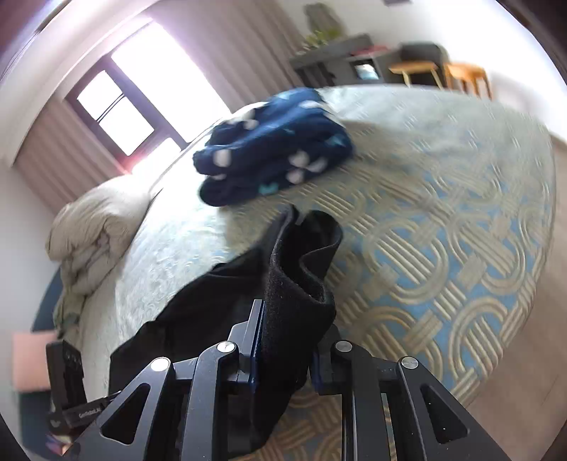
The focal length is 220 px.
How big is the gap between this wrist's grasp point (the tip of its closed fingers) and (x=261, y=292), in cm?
8.8

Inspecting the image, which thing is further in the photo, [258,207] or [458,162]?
[258,207]

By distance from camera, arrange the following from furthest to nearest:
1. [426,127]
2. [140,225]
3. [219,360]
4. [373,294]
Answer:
[140,225] → [426,127] → [373,294] → [219,360]

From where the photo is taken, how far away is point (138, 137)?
5.816 ft

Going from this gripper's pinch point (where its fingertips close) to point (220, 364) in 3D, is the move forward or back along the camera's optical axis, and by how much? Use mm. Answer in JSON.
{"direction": "back", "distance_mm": 61}

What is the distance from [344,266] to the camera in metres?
0.20

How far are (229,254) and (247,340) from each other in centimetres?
25.0

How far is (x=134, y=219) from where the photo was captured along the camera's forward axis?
849 mm

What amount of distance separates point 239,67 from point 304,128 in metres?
2.41

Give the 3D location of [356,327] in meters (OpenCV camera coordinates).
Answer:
(0.061, 0.066, 0.164)

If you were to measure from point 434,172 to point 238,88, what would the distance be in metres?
2.49

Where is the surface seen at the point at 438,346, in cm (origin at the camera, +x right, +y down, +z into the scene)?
(11.4, 7.3, 11.8)

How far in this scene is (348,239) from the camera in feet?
0.72

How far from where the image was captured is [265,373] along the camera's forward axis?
82mm

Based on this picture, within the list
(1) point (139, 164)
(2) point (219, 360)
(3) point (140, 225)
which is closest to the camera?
(2) point (219, 360)

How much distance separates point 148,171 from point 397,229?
2.55m

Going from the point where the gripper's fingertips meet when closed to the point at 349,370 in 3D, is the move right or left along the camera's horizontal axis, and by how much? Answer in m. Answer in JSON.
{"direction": "right", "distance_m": 0.023}

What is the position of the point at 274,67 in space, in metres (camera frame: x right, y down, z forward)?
(-0.107, -2.130, 1.912)

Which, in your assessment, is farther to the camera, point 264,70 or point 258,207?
point 264,70

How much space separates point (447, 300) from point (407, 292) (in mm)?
36

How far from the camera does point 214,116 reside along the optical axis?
2074 millimetres

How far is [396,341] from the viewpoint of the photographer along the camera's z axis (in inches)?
5.50

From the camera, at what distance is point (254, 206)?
1.185ft

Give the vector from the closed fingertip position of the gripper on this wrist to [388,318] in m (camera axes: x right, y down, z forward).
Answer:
(0.083, 0.020, 0.024)

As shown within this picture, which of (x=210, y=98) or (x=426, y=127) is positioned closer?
(x=426, y=127)

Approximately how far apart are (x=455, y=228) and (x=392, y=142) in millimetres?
180

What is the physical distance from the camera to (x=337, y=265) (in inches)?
8.26
